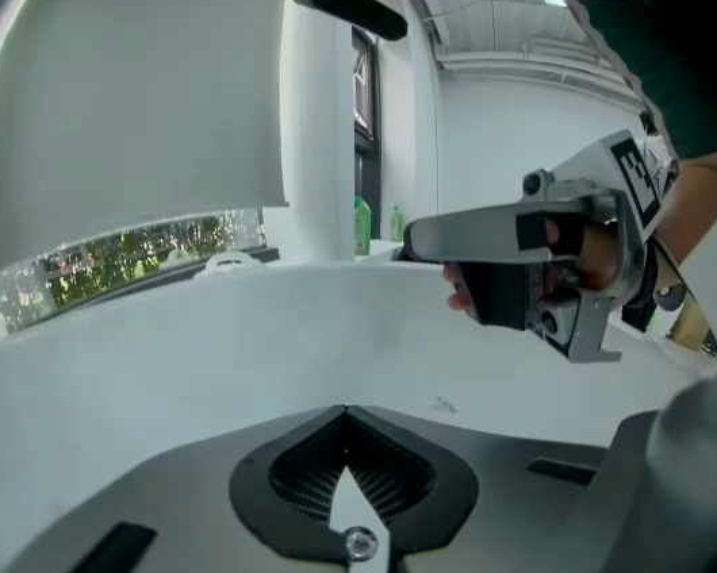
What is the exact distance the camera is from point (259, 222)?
0.822 m

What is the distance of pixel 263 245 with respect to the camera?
0.831 meters

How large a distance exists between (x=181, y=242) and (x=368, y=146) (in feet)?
3.488

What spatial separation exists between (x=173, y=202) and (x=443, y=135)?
6.509 feet

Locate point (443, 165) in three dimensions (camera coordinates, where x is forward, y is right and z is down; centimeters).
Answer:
(169.4, 77.4, -111.2)

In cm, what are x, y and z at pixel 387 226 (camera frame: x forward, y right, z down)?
(129.5, 18.7, -38.6)

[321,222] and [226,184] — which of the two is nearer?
[226,184]

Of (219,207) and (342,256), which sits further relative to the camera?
(342,256)

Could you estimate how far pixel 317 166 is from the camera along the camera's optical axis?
23.10 inches

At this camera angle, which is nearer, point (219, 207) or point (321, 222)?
point (219, 207)

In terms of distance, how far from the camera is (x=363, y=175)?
119.1 cm

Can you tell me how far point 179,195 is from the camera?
360mm

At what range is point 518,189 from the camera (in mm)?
1758

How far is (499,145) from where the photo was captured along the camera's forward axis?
1689mm

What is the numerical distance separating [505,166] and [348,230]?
85.21 inches

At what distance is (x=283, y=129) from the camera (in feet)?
1.918

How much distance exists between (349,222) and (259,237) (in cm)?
43.6

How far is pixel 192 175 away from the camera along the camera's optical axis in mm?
376

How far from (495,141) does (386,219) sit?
5.587 feet

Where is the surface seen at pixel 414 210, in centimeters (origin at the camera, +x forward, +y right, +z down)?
(119.6, 33.8, -46.2)

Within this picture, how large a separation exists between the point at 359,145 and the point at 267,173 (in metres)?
0.687
